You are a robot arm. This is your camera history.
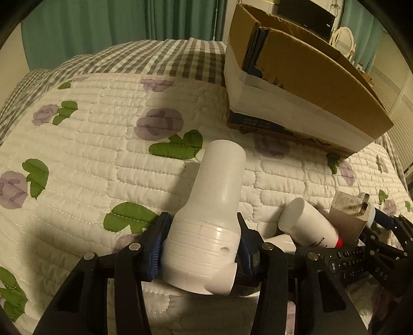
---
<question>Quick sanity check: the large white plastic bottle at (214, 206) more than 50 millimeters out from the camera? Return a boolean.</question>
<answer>True</answer>
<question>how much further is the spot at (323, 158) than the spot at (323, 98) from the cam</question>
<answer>About 80 millimeters.</answer>
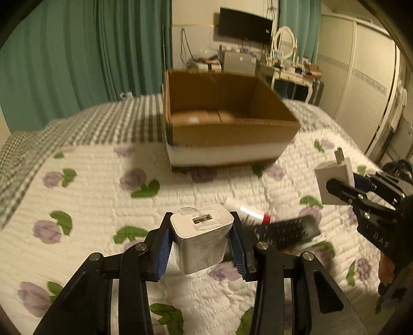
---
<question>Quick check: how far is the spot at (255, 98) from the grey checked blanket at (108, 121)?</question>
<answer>About 370 millimeters.</answer>
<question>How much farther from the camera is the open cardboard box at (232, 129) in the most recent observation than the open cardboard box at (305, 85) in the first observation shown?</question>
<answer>116 millimeters.</answer>
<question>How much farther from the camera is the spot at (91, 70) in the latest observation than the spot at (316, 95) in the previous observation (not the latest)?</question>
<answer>1036 millimeters.</answer>
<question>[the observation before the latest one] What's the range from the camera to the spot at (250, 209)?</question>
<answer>About 131 millimeters.</answer>
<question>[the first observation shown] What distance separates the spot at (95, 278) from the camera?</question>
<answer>About 50 millimeters.</answer>
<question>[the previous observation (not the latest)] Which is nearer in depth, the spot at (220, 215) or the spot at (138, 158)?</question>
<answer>The spot at (220, 215).</answer>
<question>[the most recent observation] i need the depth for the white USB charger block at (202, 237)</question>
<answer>About 93 millimeters.</answer>
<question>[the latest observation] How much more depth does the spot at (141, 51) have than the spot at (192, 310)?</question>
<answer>About 1269 millimeters.</answer>
